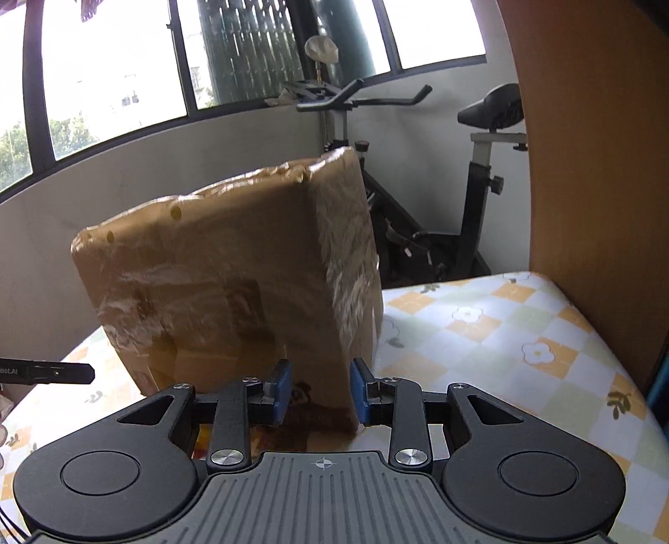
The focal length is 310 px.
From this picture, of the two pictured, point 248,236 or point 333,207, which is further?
point 333,207

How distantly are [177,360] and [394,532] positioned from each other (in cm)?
29.0

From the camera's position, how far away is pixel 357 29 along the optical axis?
124.6 centimetres

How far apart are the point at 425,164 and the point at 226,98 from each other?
1073mm

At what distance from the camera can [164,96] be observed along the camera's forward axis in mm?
1159

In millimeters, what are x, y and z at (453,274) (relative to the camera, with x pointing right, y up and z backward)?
(455, 62, -1016)

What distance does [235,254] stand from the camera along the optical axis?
20.8cm

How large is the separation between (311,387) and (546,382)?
24.3 centimetres

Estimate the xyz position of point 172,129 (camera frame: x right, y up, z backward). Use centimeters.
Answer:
(-63.6, 69.2, -109.6)

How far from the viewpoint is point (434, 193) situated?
1257mm

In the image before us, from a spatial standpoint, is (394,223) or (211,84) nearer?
(394,223)

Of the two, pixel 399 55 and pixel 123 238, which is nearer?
pixel 123 238

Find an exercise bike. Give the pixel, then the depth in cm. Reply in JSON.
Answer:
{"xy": [481, 176], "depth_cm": 79.4}

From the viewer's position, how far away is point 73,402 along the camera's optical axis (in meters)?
0.372

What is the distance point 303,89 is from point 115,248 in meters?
1.154

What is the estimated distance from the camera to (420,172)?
1.264m

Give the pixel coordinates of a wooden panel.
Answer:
(586, 168)

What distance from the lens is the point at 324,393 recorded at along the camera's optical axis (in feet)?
0.838

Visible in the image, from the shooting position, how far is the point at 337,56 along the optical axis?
1333 mm

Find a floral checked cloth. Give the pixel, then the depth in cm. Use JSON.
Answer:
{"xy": [502, 335], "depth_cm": 34.3}
